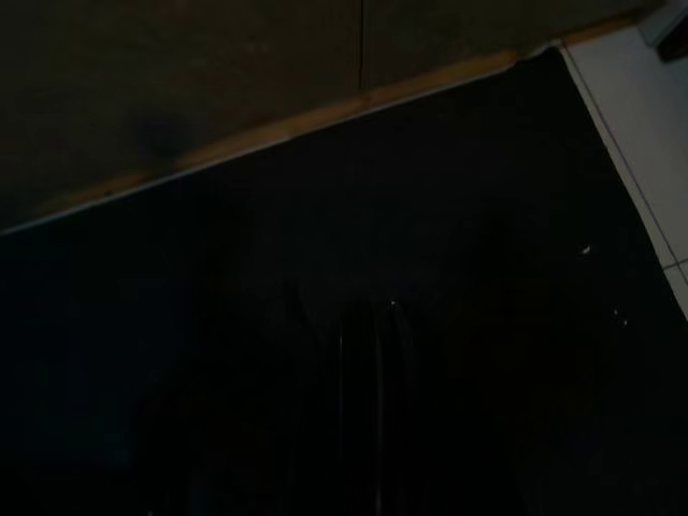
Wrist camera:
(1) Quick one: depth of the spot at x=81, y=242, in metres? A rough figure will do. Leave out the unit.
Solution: 0.74
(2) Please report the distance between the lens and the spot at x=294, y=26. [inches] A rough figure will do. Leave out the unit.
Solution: 19
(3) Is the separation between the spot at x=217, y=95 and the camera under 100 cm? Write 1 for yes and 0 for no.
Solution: 1
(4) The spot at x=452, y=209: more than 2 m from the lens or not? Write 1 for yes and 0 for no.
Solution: 0
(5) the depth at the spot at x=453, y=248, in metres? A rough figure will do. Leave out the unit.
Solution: 0.72
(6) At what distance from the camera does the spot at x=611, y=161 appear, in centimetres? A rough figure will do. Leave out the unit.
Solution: 75
